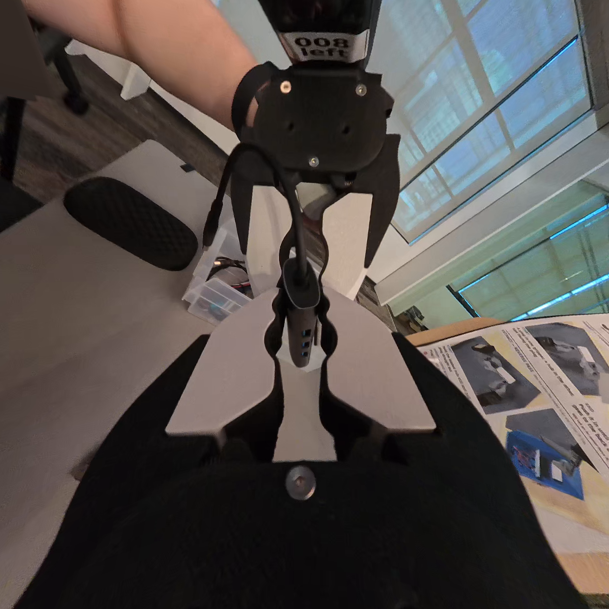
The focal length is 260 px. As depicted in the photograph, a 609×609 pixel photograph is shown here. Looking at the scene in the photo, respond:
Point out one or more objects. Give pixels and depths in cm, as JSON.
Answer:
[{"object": "printed instruction sheet", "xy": [527, 396], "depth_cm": 36.5}]

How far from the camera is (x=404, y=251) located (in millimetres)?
3500

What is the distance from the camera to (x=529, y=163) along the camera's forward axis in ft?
9.009

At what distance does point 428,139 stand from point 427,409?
3.333 meters

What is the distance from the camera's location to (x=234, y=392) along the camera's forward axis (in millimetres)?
73

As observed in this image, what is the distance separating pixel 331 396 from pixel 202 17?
0.323 metres

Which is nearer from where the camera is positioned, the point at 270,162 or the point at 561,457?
the point at 270,162

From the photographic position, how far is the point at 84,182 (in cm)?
38.6

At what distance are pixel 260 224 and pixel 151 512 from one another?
0.132 metres

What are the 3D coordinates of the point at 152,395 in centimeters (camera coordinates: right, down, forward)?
(-4.3, 2.6, 7.2)

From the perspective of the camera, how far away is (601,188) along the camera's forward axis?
2.445m

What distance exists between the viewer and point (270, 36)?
2.043 m

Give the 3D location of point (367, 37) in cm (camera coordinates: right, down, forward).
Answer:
(2.6, -11.0, 10.5)

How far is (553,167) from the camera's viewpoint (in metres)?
2.701

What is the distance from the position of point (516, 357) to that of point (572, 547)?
0.224 meters

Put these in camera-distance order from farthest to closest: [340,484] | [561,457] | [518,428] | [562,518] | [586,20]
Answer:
[586,20] → [518,428] → [561,457] → [562,518] → [340,484]

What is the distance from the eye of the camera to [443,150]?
8.887ft

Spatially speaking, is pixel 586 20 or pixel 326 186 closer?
pixel 326 186
